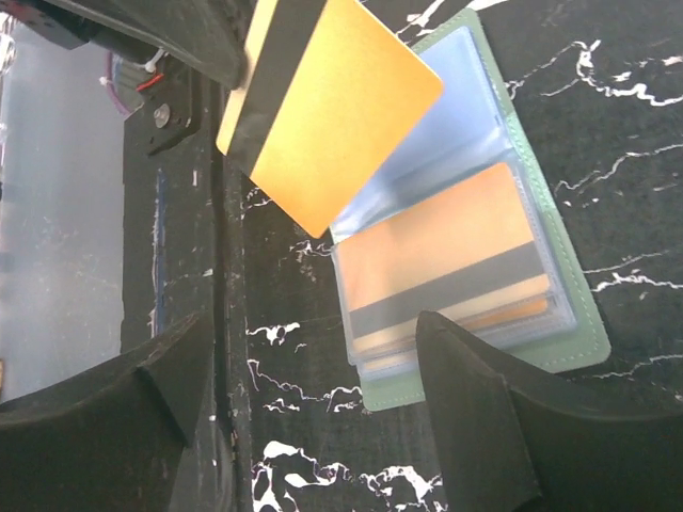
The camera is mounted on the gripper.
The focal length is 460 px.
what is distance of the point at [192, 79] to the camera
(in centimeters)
35.1 centimeters.
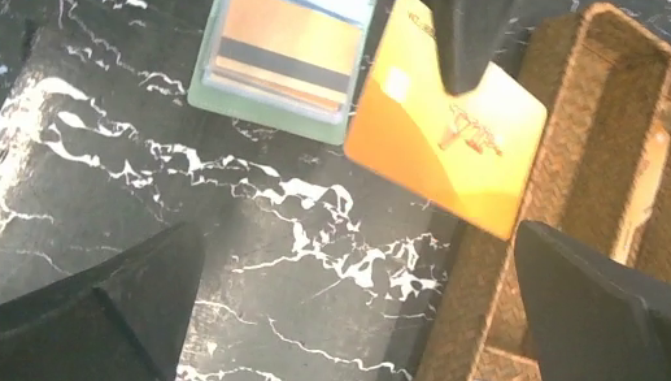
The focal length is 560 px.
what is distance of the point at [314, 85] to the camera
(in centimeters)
36.0 centimeters.
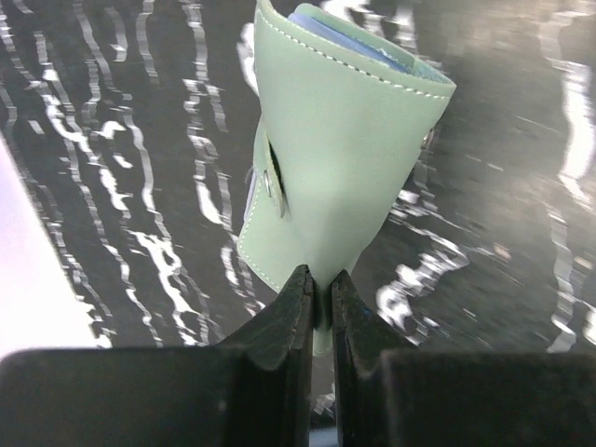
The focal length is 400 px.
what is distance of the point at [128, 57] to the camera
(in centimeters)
23.5 centimeters.
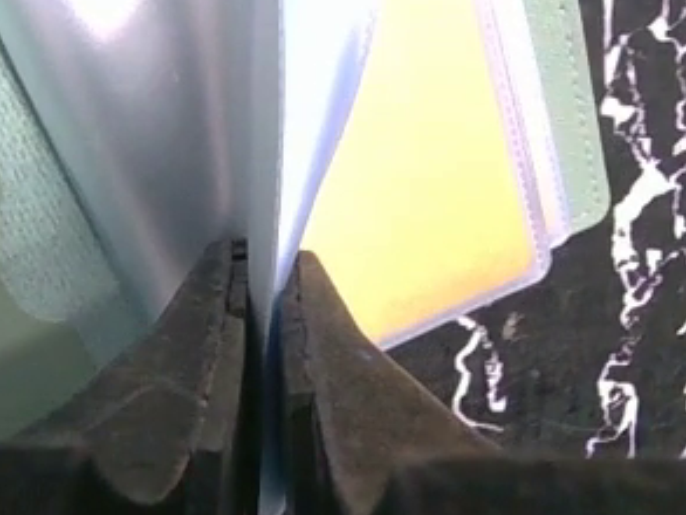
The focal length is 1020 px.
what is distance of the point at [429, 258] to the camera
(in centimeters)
18.4 centimeters.
